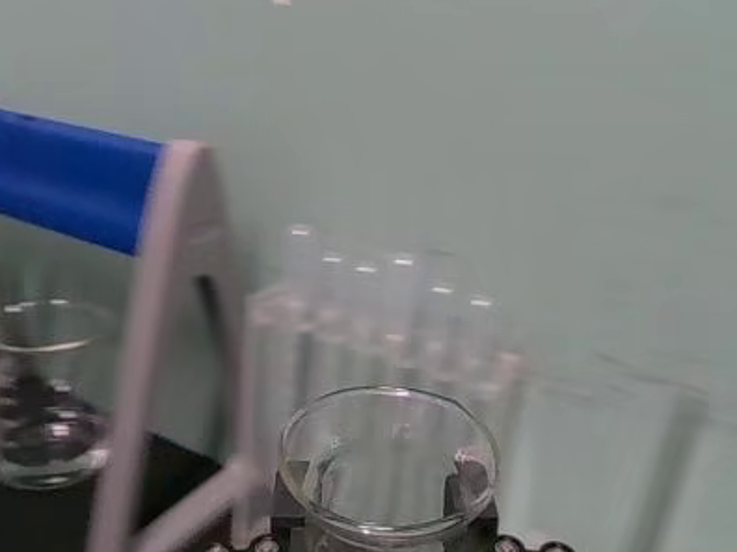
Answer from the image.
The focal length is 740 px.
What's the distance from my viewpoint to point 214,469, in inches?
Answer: 23
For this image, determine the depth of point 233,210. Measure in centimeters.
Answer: 52
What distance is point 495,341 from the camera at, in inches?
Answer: 17
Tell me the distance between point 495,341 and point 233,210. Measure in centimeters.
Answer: 21
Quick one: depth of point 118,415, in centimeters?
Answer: 43
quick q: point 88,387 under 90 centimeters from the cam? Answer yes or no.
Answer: yes
